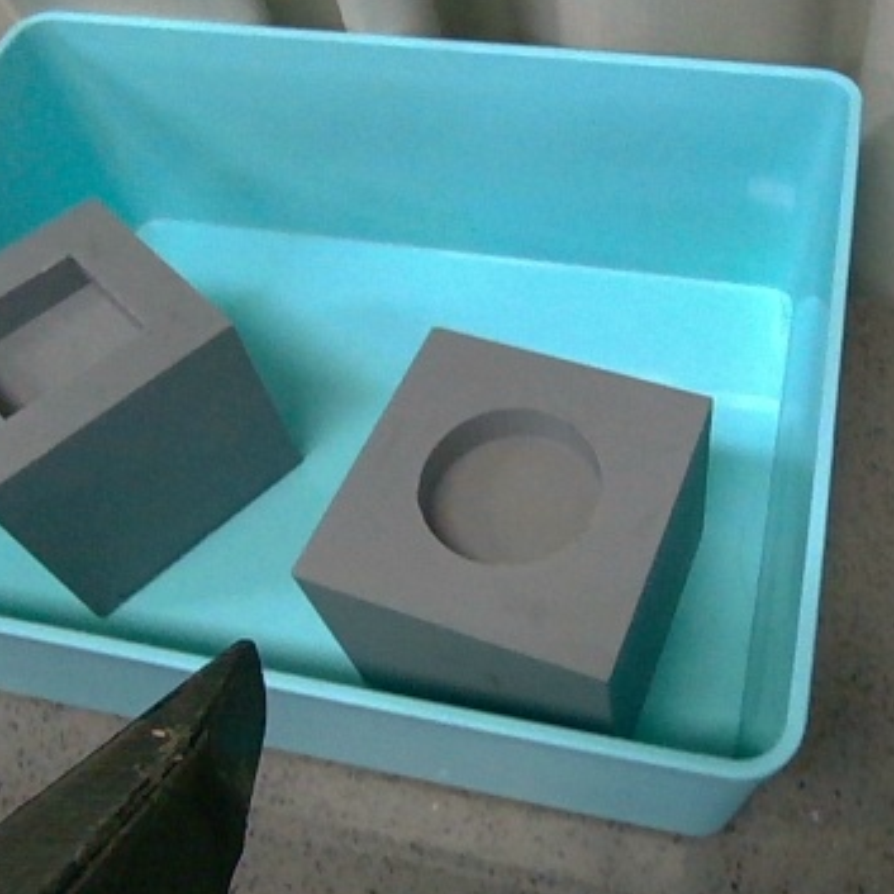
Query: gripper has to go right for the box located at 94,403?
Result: no
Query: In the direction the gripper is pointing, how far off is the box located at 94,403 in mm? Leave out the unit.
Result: 191
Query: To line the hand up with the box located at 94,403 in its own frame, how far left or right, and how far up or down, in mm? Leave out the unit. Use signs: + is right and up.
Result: -153, -71
